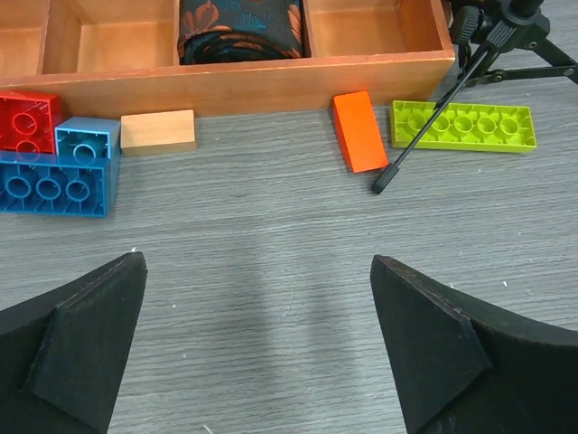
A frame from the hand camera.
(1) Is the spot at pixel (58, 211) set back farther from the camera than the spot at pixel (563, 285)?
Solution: no
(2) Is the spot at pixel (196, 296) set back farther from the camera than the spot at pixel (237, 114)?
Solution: no
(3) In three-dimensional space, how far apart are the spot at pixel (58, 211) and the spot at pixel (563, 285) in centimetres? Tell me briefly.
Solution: About 31.7 cm apart.
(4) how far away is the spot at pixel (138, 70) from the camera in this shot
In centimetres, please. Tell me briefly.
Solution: Looks like 23.1 cm.
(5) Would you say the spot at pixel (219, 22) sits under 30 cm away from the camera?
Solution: yes
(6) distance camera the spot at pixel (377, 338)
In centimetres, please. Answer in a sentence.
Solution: I'd estimate 24.0 cm.
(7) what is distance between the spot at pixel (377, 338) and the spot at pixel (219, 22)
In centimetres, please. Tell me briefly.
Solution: About 20.4 cm apart.
